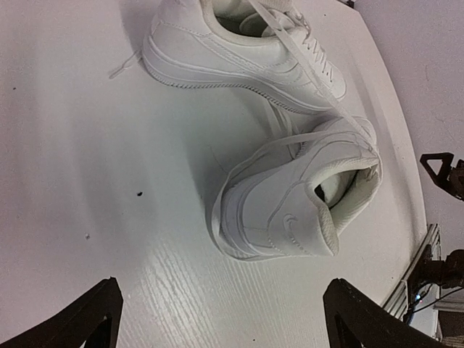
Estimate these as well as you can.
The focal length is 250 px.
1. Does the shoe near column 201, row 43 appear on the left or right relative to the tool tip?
left
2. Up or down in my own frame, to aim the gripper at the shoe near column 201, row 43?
up
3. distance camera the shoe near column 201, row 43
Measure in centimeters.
17.1
